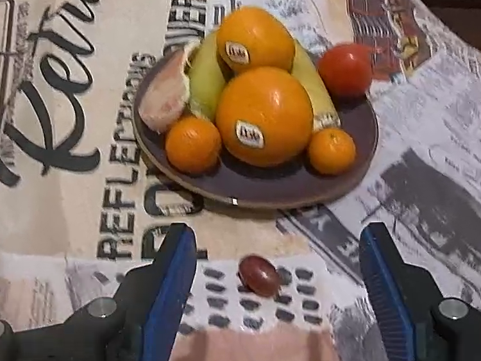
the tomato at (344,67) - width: 0.045 m.
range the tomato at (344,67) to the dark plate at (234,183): 0.131 m.
